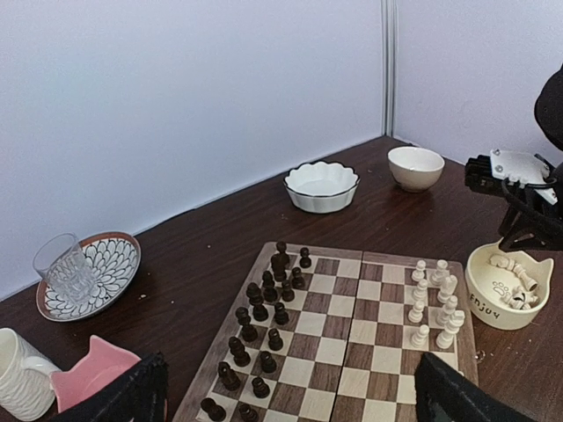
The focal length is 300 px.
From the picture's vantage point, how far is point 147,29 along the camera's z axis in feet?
1.332

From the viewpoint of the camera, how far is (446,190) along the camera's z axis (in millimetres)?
558

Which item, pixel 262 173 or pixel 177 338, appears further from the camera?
pixel 262 173

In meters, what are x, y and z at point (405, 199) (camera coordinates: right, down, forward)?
(0.224, -0.040, 0.547)

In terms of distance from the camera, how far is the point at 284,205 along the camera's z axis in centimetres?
56.5

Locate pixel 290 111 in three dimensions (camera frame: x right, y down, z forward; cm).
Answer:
(0.2, -25.1, 65.5)

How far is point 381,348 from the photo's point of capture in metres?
0.278

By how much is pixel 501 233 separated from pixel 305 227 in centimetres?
30.9

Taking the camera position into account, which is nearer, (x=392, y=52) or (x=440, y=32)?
(x=440, y=32)

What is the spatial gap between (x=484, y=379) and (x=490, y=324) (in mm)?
77

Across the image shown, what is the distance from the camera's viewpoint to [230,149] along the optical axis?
0.611m

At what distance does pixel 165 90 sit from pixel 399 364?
0.557 m

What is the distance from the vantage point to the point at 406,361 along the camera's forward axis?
0.856 ft

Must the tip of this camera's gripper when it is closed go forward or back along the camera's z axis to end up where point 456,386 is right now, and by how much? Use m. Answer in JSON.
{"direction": "back", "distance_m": 0.027}

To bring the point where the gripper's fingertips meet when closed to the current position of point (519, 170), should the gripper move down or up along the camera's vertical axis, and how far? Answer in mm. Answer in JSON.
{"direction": "up", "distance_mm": 99}

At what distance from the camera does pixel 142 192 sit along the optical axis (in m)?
0.534

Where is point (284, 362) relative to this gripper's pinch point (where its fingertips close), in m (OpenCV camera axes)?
(-0.006, 0.092, 0.185)

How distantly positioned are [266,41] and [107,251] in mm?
520

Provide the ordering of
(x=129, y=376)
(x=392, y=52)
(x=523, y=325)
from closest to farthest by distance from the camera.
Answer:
(x=129, y=376) → (x=523, y=325) → (x=392, y=52)

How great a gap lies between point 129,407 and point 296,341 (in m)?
0.250

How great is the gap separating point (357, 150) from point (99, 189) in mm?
612

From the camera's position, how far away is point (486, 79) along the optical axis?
0.550m

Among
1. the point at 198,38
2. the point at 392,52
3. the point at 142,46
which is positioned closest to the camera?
the point at 142,46

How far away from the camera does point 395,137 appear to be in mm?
881

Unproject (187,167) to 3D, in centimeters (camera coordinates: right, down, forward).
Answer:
(-20.7, -10.6, 57.1)

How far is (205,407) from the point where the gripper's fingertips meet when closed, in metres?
0.179

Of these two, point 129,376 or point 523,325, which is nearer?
point 129,376
